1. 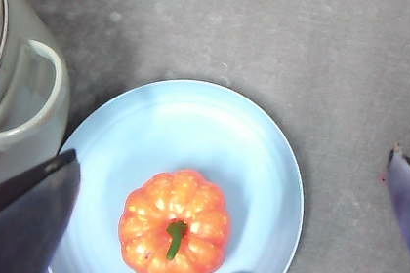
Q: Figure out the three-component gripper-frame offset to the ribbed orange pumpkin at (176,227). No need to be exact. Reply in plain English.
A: 2 inches to the left, 5 inches down and 5 inches forward in the hand's frame.
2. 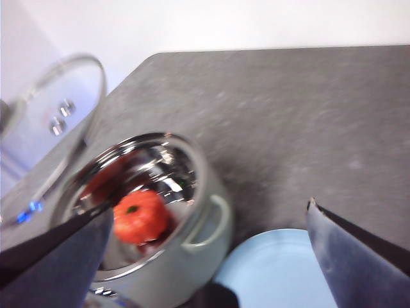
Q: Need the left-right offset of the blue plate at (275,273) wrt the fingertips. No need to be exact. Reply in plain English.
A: Roughly 3 inches to the right for the blue plate at (275,273).
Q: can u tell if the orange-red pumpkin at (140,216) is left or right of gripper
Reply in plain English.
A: Left, that's it.
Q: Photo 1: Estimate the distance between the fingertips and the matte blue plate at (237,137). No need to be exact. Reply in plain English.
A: roughly 10 inches
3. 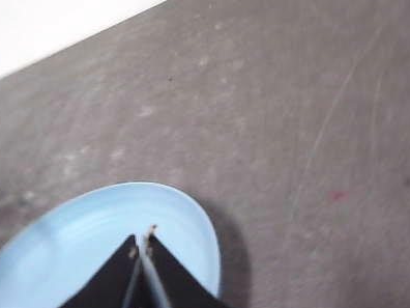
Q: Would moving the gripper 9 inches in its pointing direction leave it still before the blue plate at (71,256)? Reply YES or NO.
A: NO
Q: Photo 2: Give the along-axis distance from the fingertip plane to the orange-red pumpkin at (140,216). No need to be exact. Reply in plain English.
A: 9 inches.
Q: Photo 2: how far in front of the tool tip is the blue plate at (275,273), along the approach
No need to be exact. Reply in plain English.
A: 7 inches more.
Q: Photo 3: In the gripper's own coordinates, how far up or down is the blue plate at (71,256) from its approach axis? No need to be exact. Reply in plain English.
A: Nudge it 5 inches down.
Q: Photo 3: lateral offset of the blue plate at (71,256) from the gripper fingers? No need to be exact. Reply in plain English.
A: It comes to 2 inches to the left.
